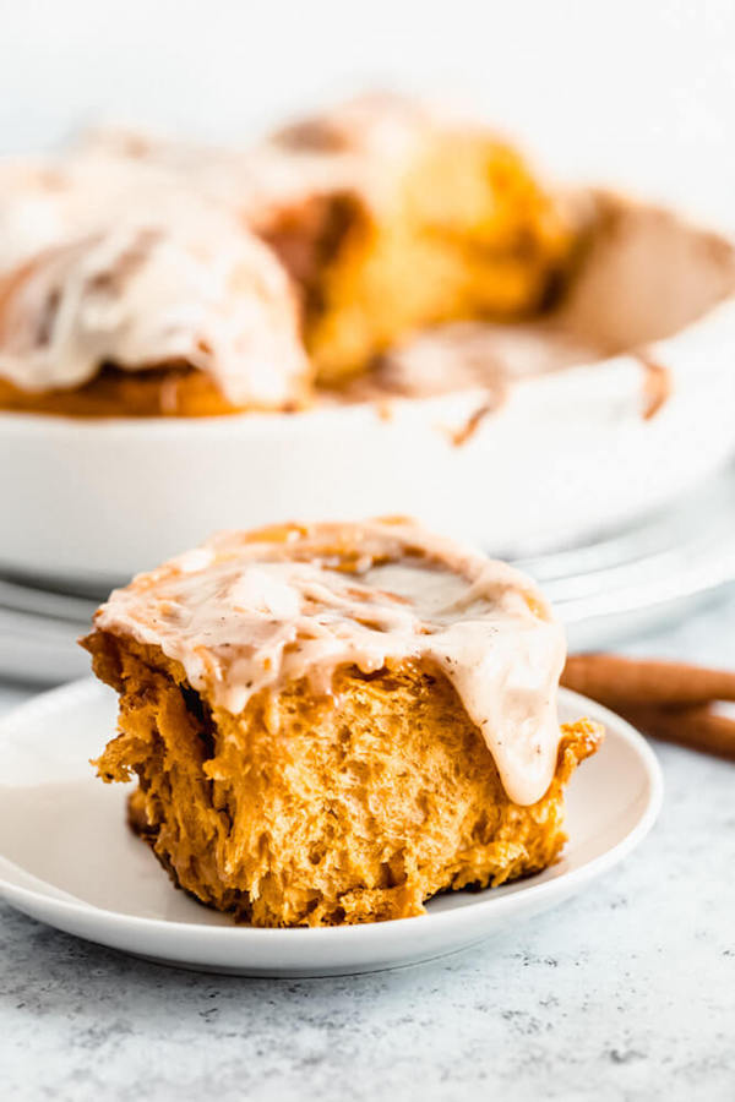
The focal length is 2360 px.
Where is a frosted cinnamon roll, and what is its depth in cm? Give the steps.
Pixel: (337, 719)
Opposite edges: (98, 675), (591, 752)
Size in the image = √((591 - 98)² + (752 - 675)²) = 499 px
True size ≈ 9.0 cm
Distance from the camera = focal length · true size / size in the image = 2360 · 9.0 / 499 = 42.6 cm
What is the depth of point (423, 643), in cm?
42.1
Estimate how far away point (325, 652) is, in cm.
41.3
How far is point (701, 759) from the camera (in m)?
0.52
